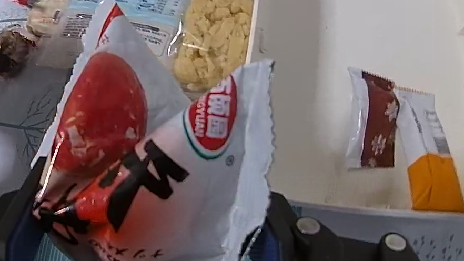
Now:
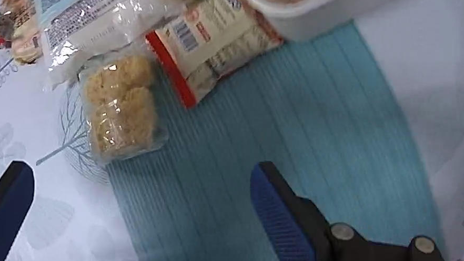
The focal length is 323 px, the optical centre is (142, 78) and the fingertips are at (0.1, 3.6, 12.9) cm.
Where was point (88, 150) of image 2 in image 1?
[37, 145]
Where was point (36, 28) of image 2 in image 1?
[61, 10]
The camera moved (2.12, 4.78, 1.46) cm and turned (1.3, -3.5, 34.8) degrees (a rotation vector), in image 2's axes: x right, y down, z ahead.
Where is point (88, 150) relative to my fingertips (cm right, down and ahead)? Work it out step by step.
Match in image 1: (37, 145)
Lens distortion: too large to triangulate
Depth ≈ 28.4 cm
Right of the camera ≈ -4.9 cm
Down from the camera ≈ 6.6 cm
Offset = (right, down, depth) - fingertips = (-4.9, 6.6, 28.4) - (0.1, 3.6, 12.9) = (-5.0, 3.0, 15.5) cm
Between the fingers? no
